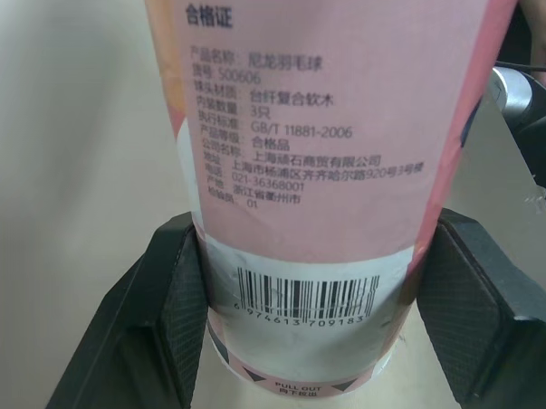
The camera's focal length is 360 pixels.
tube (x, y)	<320, 152>
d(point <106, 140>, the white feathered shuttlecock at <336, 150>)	No white feathered shuttlecock in this image.
